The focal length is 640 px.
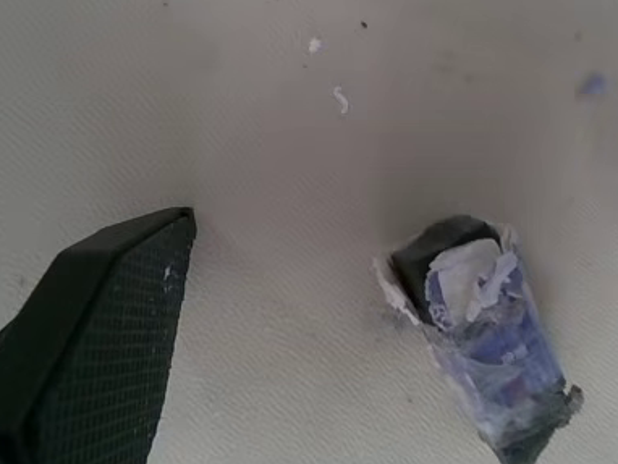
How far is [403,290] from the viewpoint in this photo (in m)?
0.10

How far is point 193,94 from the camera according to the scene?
9.8 centimetres

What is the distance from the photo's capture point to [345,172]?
102mm

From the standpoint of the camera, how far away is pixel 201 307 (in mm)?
100

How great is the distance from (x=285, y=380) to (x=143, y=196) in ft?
0.12

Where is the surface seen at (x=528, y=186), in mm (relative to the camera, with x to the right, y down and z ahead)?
(38, -8, 107)

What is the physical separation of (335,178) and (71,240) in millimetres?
40

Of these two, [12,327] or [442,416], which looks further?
[442,416]

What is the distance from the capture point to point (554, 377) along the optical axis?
0.319ft

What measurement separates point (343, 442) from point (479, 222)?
41mm

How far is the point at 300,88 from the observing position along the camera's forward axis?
0.10 meters

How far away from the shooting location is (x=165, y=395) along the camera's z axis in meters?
0.09

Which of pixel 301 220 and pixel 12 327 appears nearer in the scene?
pixel 12 327

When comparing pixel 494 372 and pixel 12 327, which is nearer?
pixel 12 327

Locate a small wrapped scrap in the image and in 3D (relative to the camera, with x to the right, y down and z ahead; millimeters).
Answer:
(484, 335), at (25, 15, 91)

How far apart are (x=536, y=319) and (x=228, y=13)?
66 millimetres

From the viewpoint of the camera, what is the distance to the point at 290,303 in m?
0.10

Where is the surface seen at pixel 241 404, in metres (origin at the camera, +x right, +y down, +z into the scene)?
(-0.010, 0.026, 0.101)
